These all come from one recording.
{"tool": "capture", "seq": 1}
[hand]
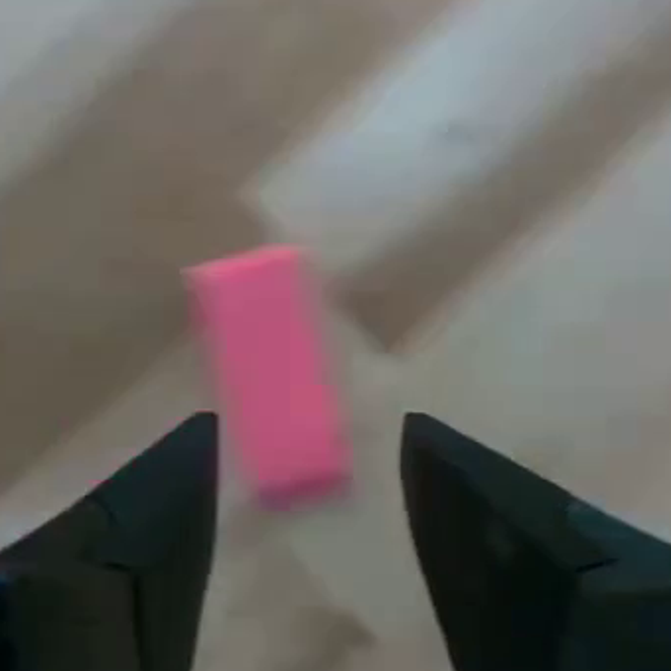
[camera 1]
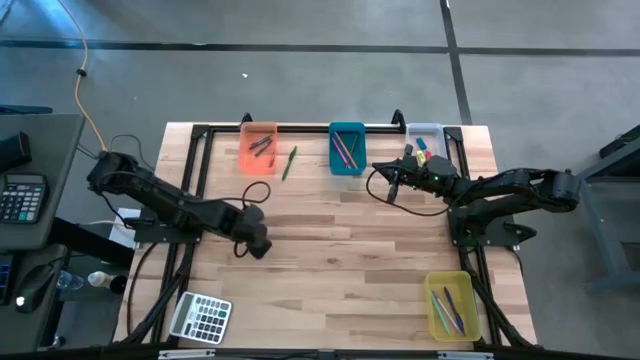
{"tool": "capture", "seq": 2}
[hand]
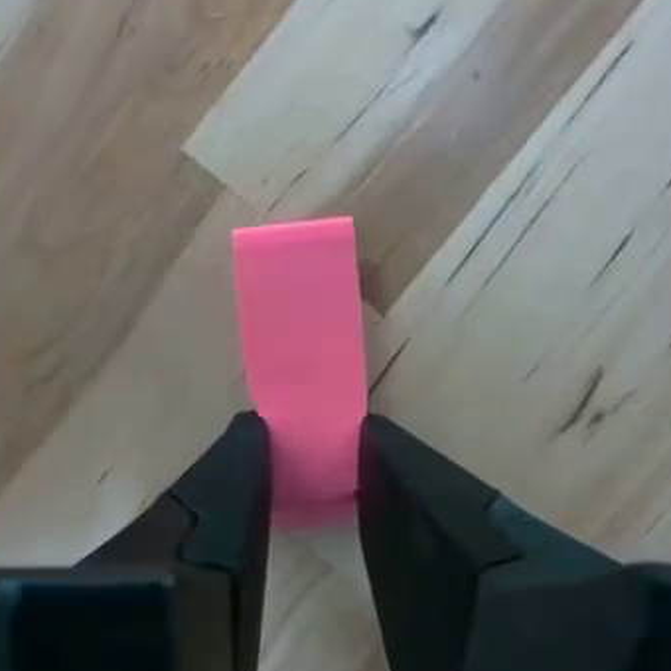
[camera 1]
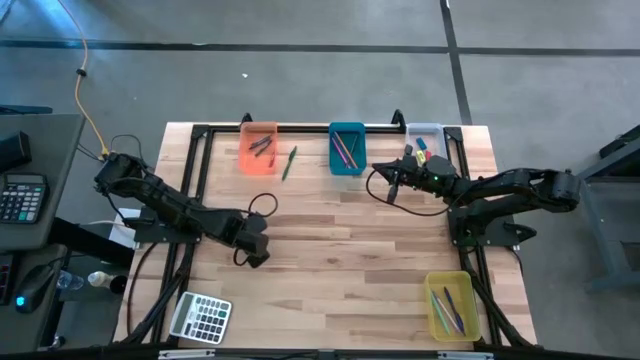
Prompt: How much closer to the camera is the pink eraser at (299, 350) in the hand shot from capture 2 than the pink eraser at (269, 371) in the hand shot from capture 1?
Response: 0.024 m

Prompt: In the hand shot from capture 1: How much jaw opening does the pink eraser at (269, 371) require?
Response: 0.023 m

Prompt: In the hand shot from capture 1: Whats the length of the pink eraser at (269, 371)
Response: 0.052 m

